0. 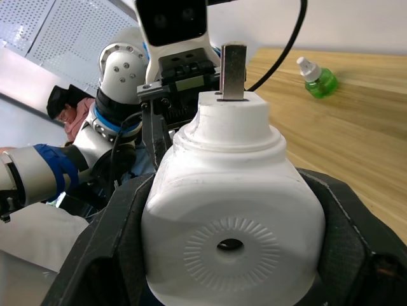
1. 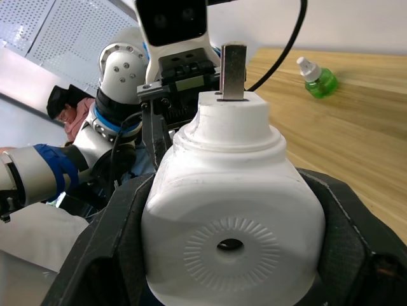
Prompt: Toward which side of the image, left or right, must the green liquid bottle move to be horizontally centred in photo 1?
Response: left

